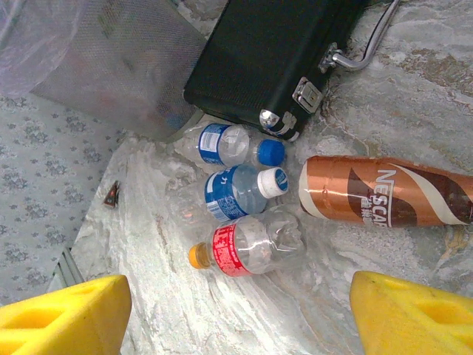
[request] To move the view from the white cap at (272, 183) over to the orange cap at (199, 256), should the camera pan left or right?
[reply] left
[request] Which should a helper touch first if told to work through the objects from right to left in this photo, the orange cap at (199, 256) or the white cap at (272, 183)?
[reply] the white cap
